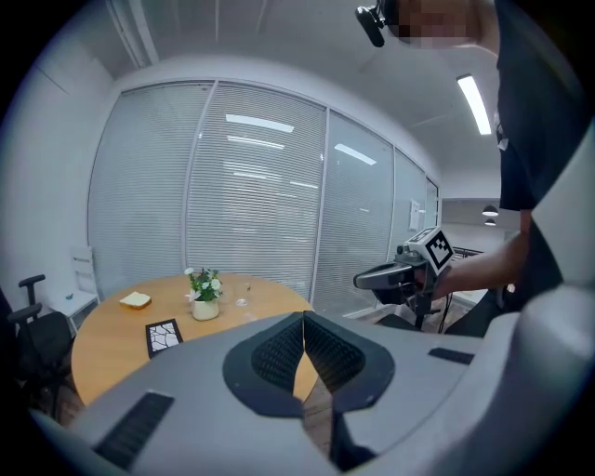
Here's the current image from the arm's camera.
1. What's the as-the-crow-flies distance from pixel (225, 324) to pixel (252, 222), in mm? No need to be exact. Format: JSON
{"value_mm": 761}
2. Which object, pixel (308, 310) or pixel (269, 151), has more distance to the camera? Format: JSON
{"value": "pixel (269, 151)"}
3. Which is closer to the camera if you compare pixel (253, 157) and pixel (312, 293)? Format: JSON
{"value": "pixel (253, 157)"}
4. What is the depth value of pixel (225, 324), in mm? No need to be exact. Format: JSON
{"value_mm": 428}
